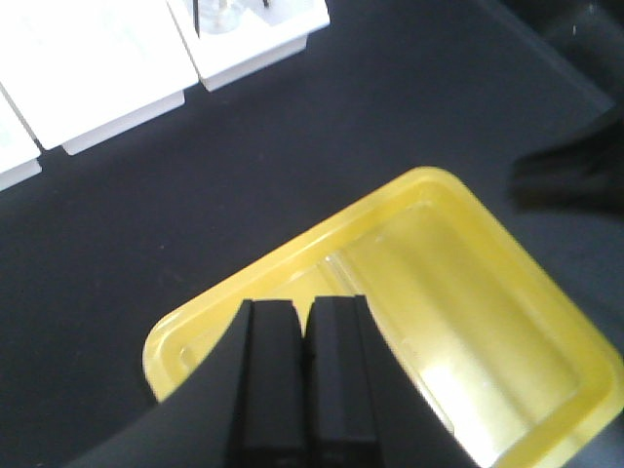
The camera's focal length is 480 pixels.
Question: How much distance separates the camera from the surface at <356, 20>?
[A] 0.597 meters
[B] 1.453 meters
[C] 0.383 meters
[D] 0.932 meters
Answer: A

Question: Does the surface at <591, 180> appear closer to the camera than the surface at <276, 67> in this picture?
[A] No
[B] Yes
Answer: B

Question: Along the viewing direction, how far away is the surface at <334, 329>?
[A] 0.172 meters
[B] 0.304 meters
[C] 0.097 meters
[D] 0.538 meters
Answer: C

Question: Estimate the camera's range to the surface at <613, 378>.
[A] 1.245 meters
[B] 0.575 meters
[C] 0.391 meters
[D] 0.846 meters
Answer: C

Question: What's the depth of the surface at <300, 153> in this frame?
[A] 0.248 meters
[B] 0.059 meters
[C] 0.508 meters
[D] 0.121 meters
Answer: C

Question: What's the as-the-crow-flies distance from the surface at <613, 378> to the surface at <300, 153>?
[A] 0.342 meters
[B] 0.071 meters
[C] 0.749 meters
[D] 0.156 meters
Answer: A

